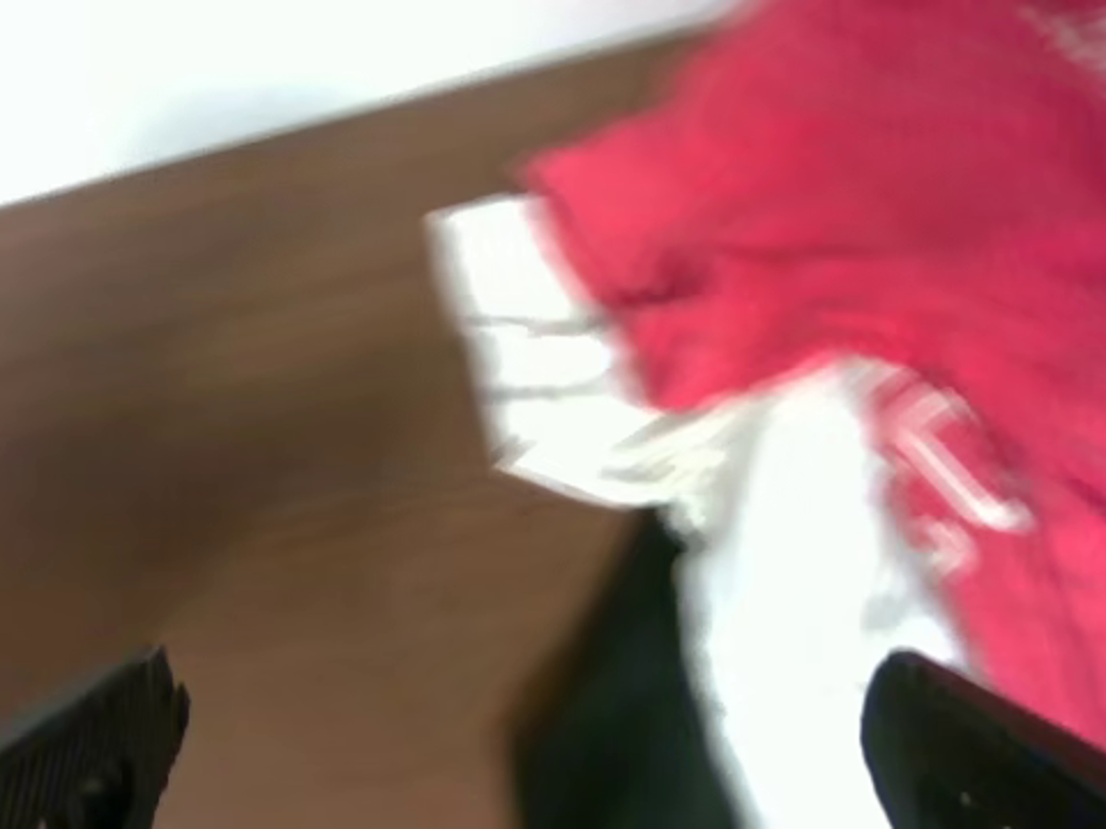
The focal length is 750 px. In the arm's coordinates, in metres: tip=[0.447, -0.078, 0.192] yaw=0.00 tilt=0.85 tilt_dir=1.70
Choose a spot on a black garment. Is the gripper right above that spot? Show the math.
Black garment: at (611, 761)
Going straight down, the gripper lands at: (596, 719)
Error right in the picture ≈ 0.005 m
Error up in the picture ≈ -0.013 m
Picture right, in the arm's axes = (cos(yaw), sin(yaw)) = (cos(0.00), sin(0.00)) = (1.000, 0.000)
Picture up, in the arm's axes = (-sin(yaw), cos(yaw)) = (0.000, 1.000)
Move = error right × picture right + error up × picture up = 0.005 × (1.000, 0.000) + (-0.013) × (0.000, 1.000) = (0.005, -0.013) m
Goal = tip + move = (0.447, -0.078) + (0.005, -0.013) = (0.452, -0.091) m
Distance to move = √(0.005² + (-0.013)²) = 0.014 m
Lined up (within 0.02 m)? 0.014 < 0.02, so yes
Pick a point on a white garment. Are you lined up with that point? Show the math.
White garment: at (807, 599)
Going straight down, the gripper lands at: (596, 719)
Error right in the picture ≈ 0.075 m
Error up in the picture ≈ 0.039 m
Picture right, in the arm's axes = (cos(yaw), sin(yaw)) = (cos(0.00), sin(0.00)) = (1.000, 0.000)
Picture up, in the arm's axes = (-sin(yaw), cos(yaw)) = (0.000, 1.000)
Move = error right × picture right + error up × picture up = 0.075 × (1.000, 0.000) + 0.039 × (0.000, 1.000) = (0.075, 0.039) m
Goal = tip + move = (0.447, -0.078) + (0.075, 0.039) = (0.522, -0.039) m
Distance to move = √(0.075² + 0.039²) = 0.085 m
Lined up (within 0.02 m)? 0.085 ≥ 0.02, so no
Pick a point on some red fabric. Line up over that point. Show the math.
Red fabric: at (934, 185)
Going straight down, the gripper lands at: (596, 719)
Error right in the picture ≈ 0.144 m
Error up in the picture ≈ 0.200 m
Picture right, in the arm's axes = (cos(yaw), sin(yaw)) = (cos(0.00), sin(0.00)) = (1.000, 0.000)
Picture up, in the arm's axes = (-sin(yaw), cos(yaw)) = (0.000, 1.000)
Move = error right × picture right + error up × picture up = 0.144 × (1.000, 0.000) + 0.200 × (0.000, 1.000) = (0.144, 0.200) m
Goal = tip + move = (0.447, -0.078) + (0.144, 0.200) = (0.591, 0.122) m
Distance to move = √(0.144² + 0.200²) = 0.246 m
Lined up to begin with (within 0.02 m)? 0.246 ≥ 0.02, so no
